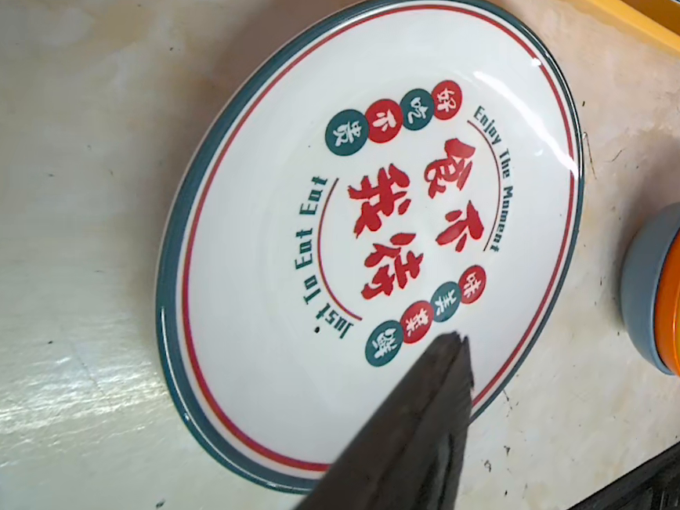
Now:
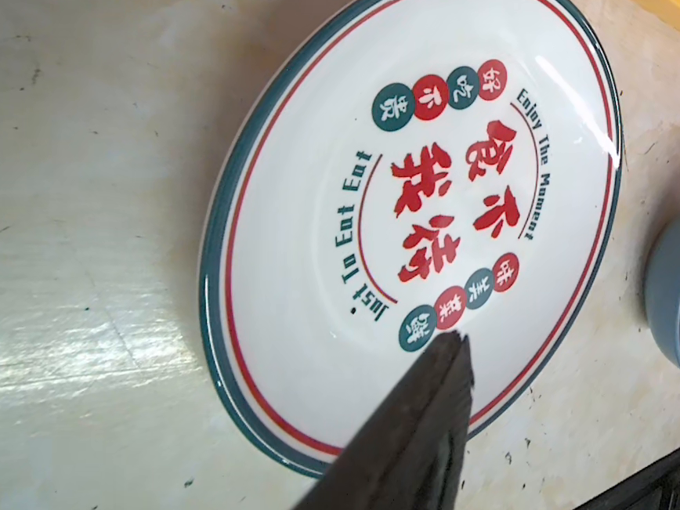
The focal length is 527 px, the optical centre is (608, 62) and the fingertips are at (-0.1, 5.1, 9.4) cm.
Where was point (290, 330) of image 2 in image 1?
[251, 352]
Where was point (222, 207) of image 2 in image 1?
[175, 237]
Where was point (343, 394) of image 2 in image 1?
[311, 411]
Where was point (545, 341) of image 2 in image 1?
[515, 349]
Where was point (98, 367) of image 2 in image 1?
[64, 397]
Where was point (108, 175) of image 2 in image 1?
[65, 214]
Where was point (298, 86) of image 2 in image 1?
[246, 119]
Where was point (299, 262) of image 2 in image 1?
[258, 286]
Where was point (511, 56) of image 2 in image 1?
[464, 76]
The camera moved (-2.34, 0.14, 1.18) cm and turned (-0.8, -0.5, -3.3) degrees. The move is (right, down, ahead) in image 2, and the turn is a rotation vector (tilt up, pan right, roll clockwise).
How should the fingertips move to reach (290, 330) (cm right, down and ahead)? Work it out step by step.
In image 1: (251, 352)
Lens distortion: small
Without the rotation = (251, 352) rotated by (0.8, 0.5, 3.3) degrees = (245, 320)
Parallax in x = 245 - 290 = -45 px
Pixels from centre = 245 - 608 = -363 px
Depth = (focal length · move right - pixels from centre · move ahead) / parallax = (527 · (-2.34) - (-363) · 1.18) / (-45) = (-1233.18 - (-428.34)) / (-45) = -804.84 / (-45) = 17.9 cm
Right of the camera ≈ -10.9 cm
Down from the camera ≈ 8.5 cm
Offset = (right, down, depth) - fingertips = (-10.9, 8.5, 17.9) - (-0.1, 5.1, 9.4) = (-10.8, 3.4, 8.5) cm
If I closed now, would that point be between the fingertips? no
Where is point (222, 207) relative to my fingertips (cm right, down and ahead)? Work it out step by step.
In image 1: (175, 237)
Lens distortion: small
Without the rotation = (175, 237) rotated by (0.8, 0.5, 3.3) degrees = (175, 203)
Parallax in x = 175 - 222 = -47 px
Pixels from centre = 175 - 608 = -433 px
Depth = (focal length · move right - pixels from centre · move ahead) / parallax = (527 · (-2.34) - (-433) · 1.18) / (-47) = (-1233.18 - (-510.94)) / (-47) = -722.24 / (-47) = 15.4 cm
Right of the camera ≈ -11.4 cm
Down from the camera ≈ 4.0 cm
Offset = (right, down, depth) - fingertips = (-11.4, 4.0, 15.4) - (-0.1, 5.1, 9.4) = (-11.3, -1.1, 6.0) cm
If I closed now, would that point be between the fingertips? no
